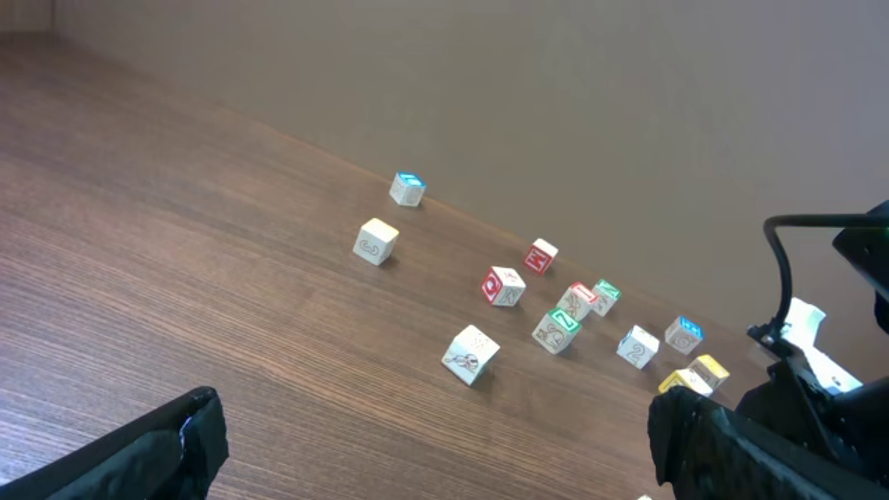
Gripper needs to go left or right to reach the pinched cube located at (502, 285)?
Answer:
Right
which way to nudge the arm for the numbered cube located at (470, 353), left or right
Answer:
Right
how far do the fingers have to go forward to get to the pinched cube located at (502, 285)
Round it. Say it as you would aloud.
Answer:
Thirteen inches
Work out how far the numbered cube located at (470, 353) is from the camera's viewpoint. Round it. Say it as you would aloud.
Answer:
Fourteen inches
